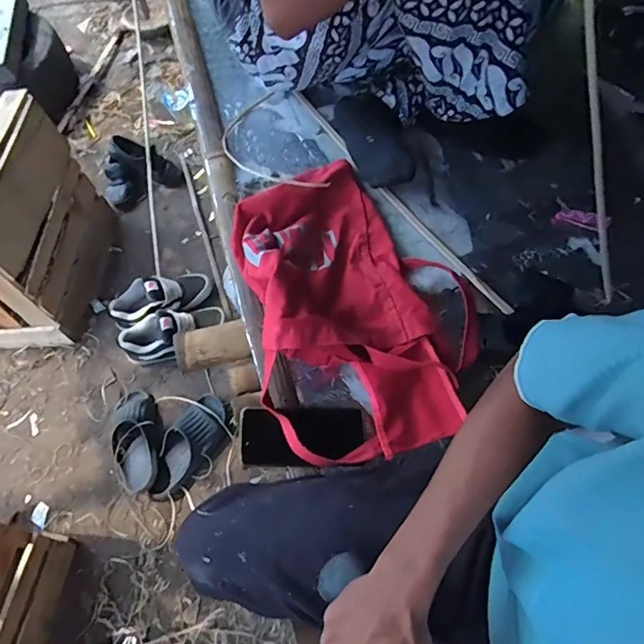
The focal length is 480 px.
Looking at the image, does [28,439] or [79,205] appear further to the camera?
[79,205]

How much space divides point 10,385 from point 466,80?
52.25 inches

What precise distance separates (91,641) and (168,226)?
1.07 metres

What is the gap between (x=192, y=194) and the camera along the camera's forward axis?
1589 mm

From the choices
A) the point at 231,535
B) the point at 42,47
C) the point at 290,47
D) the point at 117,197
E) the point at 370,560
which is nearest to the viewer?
the point at 370,560

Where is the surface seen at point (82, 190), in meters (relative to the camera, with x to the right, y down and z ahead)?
(-0.712, -0.389, 1.433)

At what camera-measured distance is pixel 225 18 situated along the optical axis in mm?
775

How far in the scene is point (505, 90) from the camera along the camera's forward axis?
732 mm

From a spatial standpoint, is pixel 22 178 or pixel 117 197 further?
pixel 117 197

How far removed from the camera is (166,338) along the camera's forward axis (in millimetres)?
1202

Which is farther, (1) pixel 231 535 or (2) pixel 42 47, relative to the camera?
(2) pixel 42 47

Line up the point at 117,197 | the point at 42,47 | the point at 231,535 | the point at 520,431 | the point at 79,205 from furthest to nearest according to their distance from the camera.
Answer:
the point at 42,47
the point at 117,197
the point at 79,205
the point at 231,535
the point at 520,431

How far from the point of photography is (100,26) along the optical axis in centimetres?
201.5

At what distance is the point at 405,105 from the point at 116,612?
1.17 metres

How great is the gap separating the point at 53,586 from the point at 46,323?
640mm

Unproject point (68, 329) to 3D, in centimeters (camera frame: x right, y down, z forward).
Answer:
(-68.3, 2.0, 130.1)

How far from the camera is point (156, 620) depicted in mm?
996

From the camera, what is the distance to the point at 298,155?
876 mm

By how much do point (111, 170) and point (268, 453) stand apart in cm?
133.5

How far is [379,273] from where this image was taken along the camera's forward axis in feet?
2.45

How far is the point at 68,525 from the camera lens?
1.09m

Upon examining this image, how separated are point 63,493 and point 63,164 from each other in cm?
86.6

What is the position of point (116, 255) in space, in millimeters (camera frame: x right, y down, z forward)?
(-641, -208, 1506)
